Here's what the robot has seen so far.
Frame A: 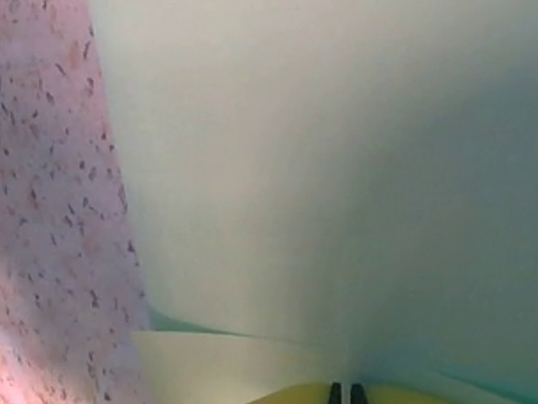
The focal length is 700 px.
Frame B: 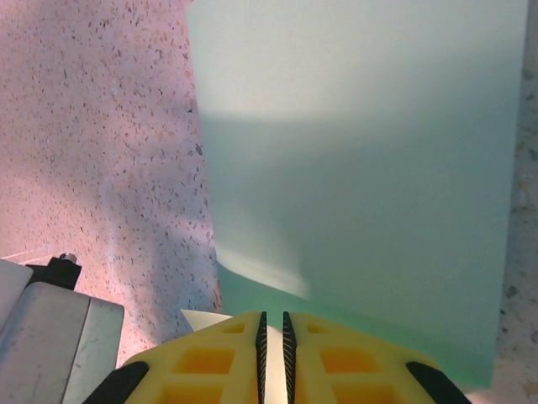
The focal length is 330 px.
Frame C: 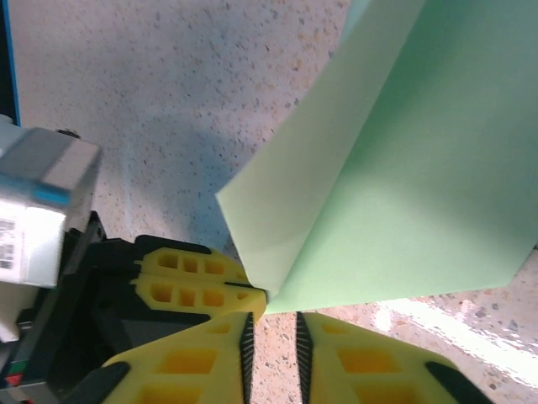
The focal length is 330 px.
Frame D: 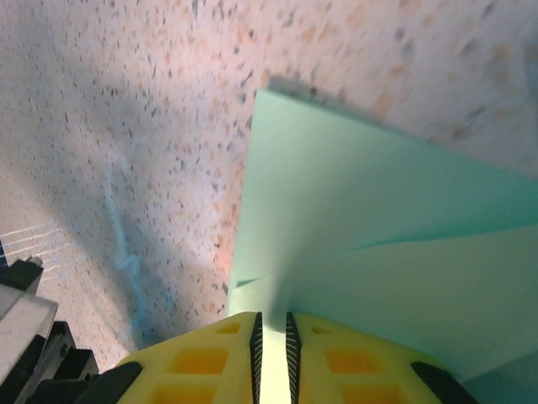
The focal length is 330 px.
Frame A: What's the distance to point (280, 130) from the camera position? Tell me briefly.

From the lens, point (280, 130) is about 93mm away.

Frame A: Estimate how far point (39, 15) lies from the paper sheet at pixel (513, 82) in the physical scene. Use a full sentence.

The estimated distance from point (39, 15) to the paper sheet at pixel (513, 82) is 92mm.

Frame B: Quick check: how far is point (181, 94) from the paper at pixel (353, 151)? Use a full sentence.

The real-world distance between point (181, 94) and the paper at pixel (353, 151) is approximately 79mm.

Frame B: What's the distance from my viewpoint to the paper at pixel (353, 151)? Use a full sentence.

The z-distance from the camera to the paper at pixel (353, 151) is 91mm.

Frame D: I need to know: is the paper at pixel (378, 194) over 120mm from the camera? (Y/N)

N

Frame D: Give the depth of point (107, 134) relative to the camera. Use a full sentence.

The distance between the camera and point (107, 134) comes out to 146mm.

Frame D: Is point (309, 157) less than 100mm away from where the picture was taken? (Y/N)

Y

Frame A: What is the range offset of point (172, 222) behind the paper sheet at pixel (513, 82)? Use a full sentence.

Measured from the camera, point (172, 222) sits behind the paper sheet at pixel (513, 82) by 47mm.

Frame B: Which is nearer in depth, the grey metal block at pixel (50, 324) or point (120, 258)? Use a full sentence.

For the grey metal block at pixel (50, 324) versus point (120, 258), closer to the camera is the grey metal block at pixel (50, 324).

